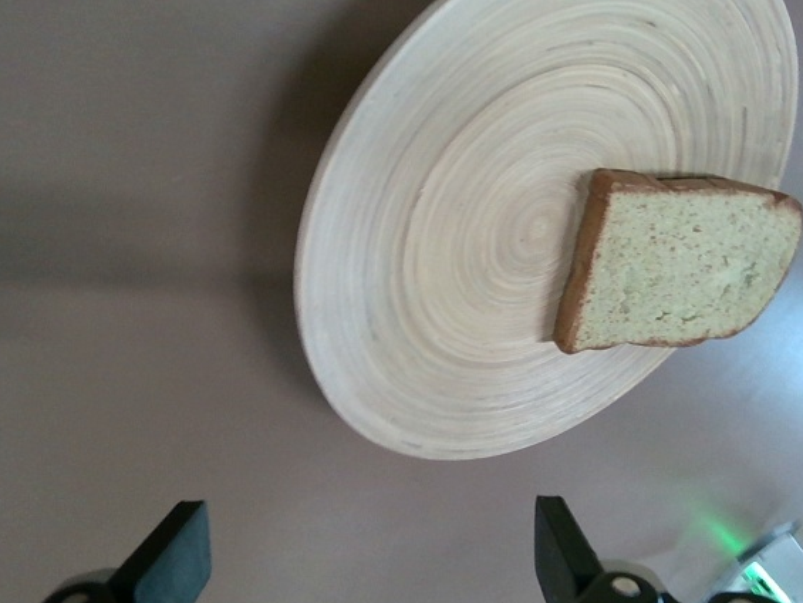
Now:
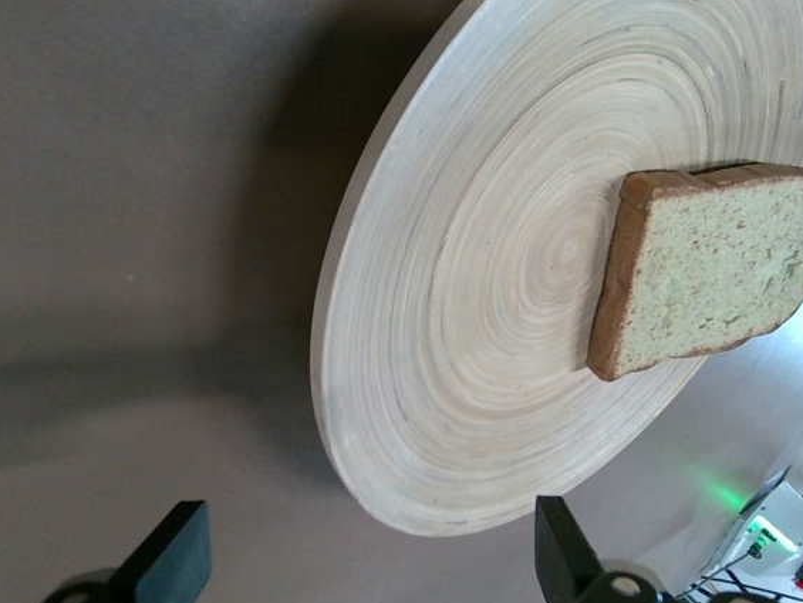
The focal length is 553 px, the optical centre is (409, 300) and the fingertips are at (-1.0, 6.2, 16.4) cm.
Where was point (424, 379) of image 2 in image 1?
[395, 309]
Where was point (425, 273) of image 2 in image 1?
[401, 217]
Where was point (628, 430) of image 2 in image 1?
[587, 407]
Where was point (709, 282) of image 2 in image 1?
[666, 277]
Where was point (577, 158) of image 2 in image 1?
[547, 147]
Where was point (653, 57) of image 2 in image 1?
[618, 70]
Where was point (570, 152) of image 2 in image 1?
[540, 140]
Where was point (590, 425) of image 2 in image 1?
[551, 395]
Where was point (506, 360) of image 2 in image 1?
[474, 315]
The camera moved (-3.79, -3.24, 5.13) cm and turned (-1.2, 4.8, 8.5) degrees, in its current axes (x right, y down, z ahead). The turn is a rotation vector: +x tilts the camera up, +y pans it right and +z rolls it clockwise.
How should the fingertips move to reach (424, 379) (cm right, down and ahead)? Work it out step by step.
Match in image 1: (395, 309)
Lens distortion: small
With the camera's turn undone = (395, 309) rotated by (1.2, -4.8, -8.5) degrees = (349, 303)
Parallax in y = 303 - 379 = -76 px
Pixels from centre = 303 - 300 = 3 px
Depth = (focal length × move down - pixels from centre × move ahead) / parallax = (553 × (-3.24) - 3 × 5.13) / (-76) = (-1791.72 - 15.39) / (-76) = -1807.11 / (-76) = 23.8 cm
Right of the camera = (x - centre x) × depth / focal length = (424 - 409) × 23.8 / 553 = 0.6 cm
Down from the camera = (y - centre y) × depth / focal length = (379 - 300) × 23.8 / 553 = 3.4 cm
Offset = (right, down, depth) - fingertips = (0.6, 3.4, 23.8) - (-1.0, 6.2, 16.4) = (1.6, -2.8, 7.4) cm
Would closing now pinch that exact spot? no
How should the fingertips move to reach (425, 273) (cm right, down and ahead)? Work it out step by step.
Match in image 1: (401, 217)
Lens distortion: small
With the camera's turn undone = (401, 217) rotated by (1.2, -4.8, -8.5) degrees = (341, 210)
Parallax in x = 341 - 425 = -84 px
Pixels from centre = 341 - 409 = -68 px
Depth = (focal length × move right - pixels from centre × move ahead) / parallax = (553 × (-3.79) - (-68) × 5.13) / (-84) = (-2095.87 - (-348.84)) / (-84) = -1747.03 / (-84) = 20.8 cm
Right of the camera = (x - centre x) × depth / focal length = (425 - 409) × 20.8 / 553 = 0.6 cm
Down from the camera = (y - centre y) × depth / focal length = (273 - 300) × 20.8 / 553 = -1.0 cm
Offset = (right, down, depth) - fingertips = (0.6, -1.0, 20.8) - (-1.0, 6.2, 16.4) = (1.6, -7.2, 4.4) cm
Would closing now pinch that exact spot? no
